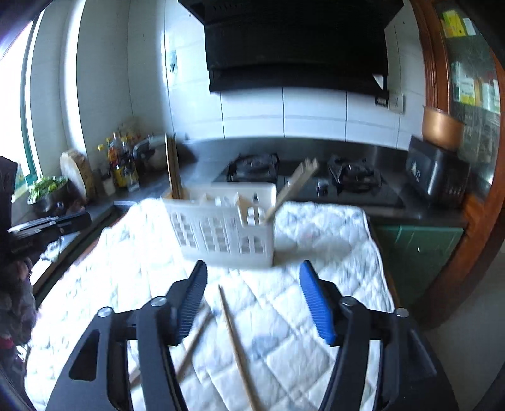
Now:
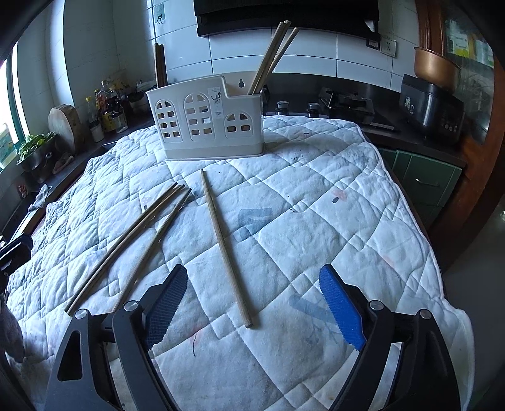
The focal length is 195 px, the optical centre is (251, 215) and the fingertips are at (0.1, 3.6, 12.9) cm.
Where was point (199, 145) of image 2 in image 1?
[214, 256]
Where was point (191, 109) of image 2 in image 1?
[207, 228]
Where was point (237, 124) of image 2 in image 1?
[251, 245]
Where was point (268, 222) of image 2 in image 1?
[275, 348]
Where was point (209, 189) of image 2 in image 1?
[226, 311]
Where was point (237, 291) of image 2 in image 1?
[251, 399]
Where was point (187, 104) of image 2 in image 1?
[203, 223]
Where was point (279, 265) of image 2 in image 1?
[281, 382]
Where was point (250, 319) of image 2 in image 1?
out of view
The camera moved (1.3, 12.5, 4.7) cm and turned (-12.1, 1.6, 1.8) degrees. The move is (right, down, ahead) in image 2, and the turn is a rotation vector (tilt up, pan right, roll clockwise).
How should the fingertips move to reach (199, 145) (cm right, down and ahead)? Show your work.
In image 1: (214, 256)
Lens distortion: too large to triangulate
Estimated depth ≈ 31.1 cm
Right of the camera ≈ -9.0 cm
Down from the camera ≈ -11.9 cm
Offset = (right, down, depth) - fingertips = (-9.0, -11.9, 31.1) - (0.1, 3.6, 12.9) = (-9.1, -15.5, 18.2) cm
Would the fingertips close on that exact spot? no
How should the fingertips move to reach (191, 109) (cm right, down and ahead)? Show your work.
In image 1: (207, 228)
Lens distortion: too large to triangulate
Estimated depth ≈ 26.4 cm
Right of the camera ≈ -9.5 cm
Down from the camera ≈ -16.7 cm
Offset = (right, down, depth) - fingertips = (-9.5, -16.7, 26.4) - (0.1, 3.6, 12.9) = (-9.6, -20.3, 13.5) cm
Would the fingertips close on that exact spot? no
